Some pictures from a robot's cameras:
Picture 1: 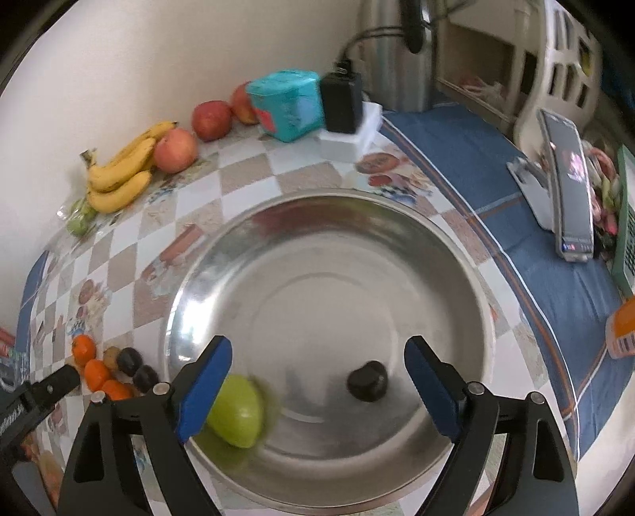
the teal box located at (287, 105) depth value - 243 mm
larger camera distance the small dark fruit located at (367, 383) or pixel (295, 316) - Pixel (295, 316)
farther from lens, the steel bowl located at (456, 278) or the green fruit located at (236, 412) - The steel bowl
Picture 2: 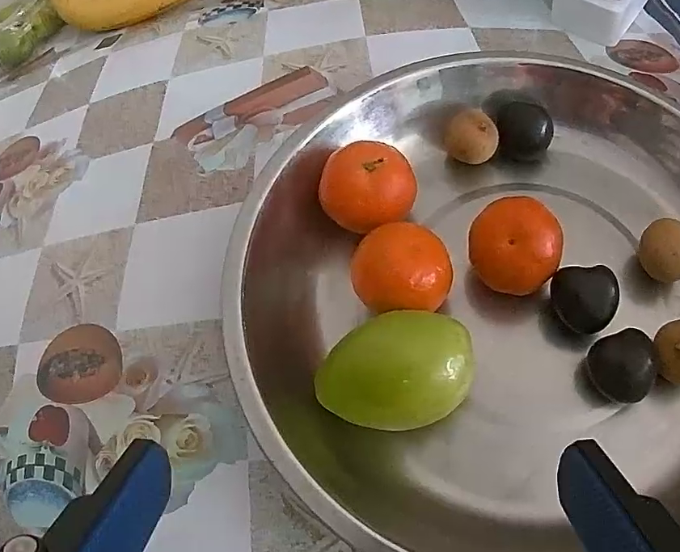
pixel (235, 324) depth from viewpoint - 167 mm
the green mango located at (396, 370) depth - 150 mm
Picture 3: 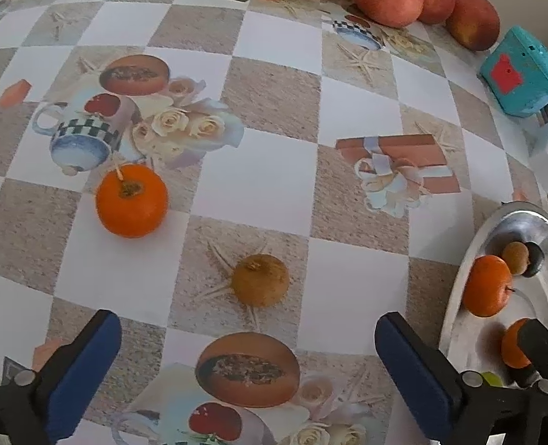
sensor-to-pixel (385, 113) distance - 210 mm
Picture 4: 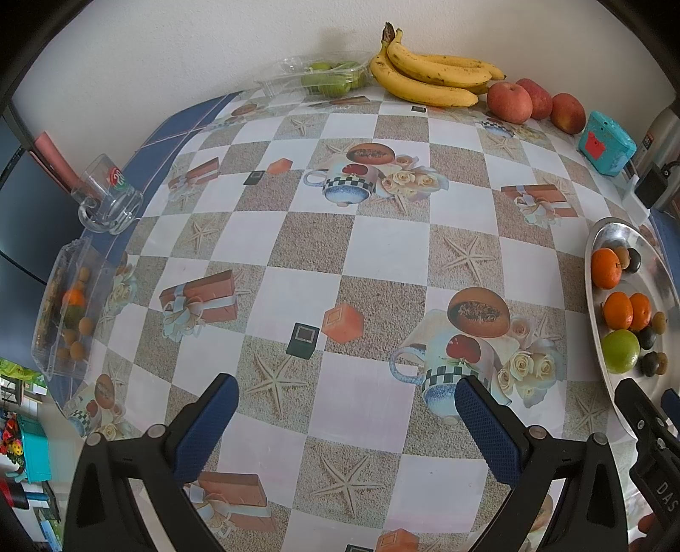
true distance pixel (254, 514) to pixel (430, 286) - 227 mm
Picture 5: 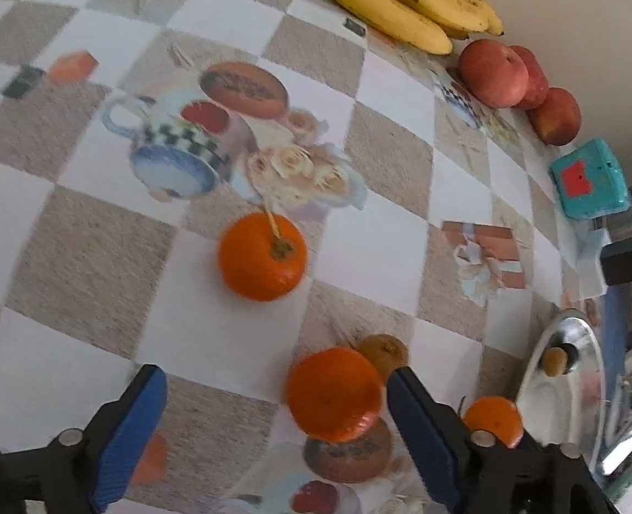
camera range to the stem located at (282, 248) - 125 mm
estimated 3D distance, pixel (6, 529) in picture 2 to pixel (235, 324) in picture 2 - 155 mm
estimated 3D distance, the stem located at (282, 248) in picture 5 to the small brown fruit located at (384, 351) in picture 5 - 66 mm
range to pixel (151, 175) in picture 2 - 261 mm
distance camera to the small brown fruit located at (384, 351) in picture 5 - 145 mm
